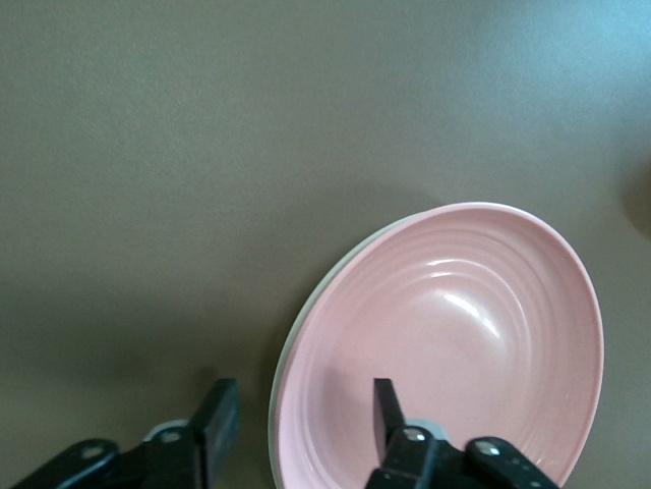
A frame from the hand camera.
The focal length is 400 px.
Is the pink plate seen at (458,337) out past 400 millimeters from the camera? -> Nope.
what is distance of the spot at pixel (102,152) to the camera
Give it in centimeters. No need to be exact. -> 16
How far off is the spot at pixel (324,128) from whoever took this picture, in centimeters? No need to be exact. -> 20
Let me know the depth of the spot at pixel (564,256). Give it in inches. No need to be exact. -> 8
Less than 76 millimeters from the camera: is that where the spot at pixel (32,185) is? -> Nope.
